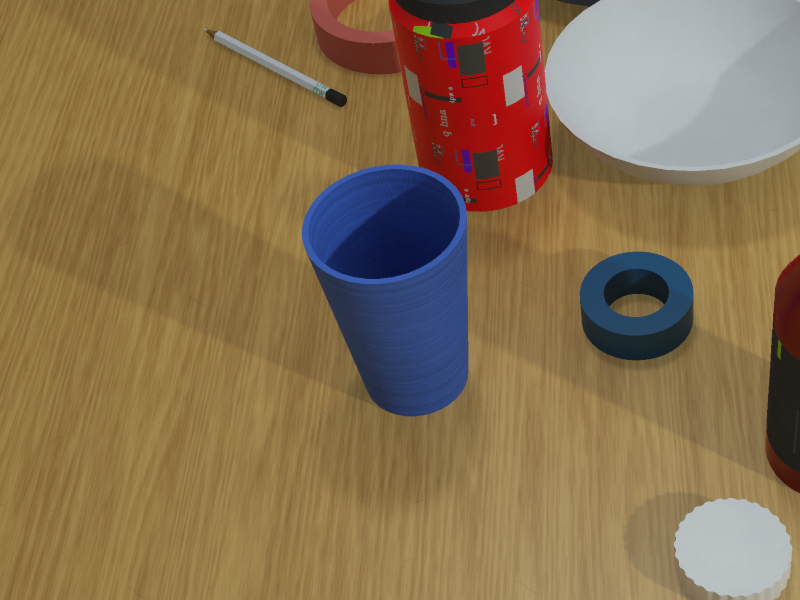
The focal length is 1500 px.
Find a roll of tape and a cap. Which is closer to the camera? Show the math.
Roll of tape: pixel (643, 329), depth ~ 72.4 cm
Cap: pixel (732, 552), depth ~ 64.2 cm
Comparison: 64.2 < 72.4
Closer to the camera: cap
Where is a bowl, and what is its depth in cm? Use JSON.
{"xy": [681, 86], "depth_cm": 85.9}
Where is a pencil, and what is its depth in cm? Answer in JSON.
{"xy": [279, 68], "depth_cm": 91.8}
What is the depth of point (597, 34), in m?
0.856
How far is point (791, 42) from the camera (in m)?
0.837
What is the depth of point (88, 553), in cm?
70.7
